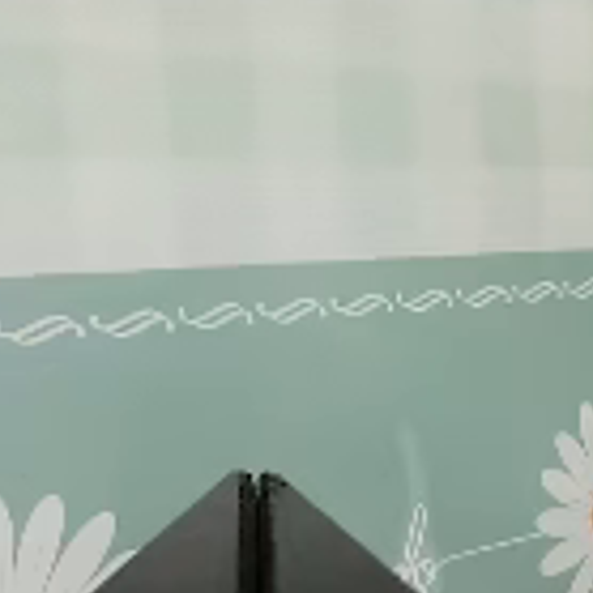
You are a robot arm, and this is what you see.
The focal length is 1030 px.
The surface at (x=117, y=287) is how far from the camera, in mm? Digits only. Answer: 357
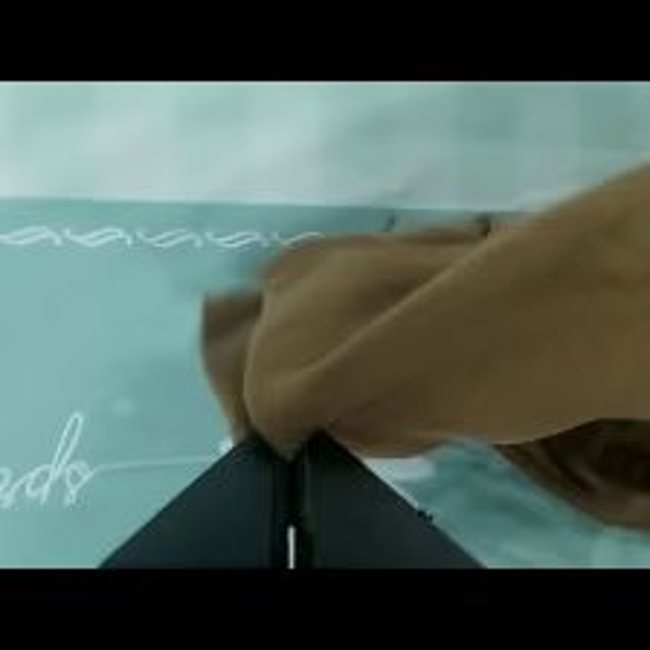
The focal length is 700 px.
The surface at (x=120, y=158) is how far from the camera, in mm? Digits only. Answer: 345
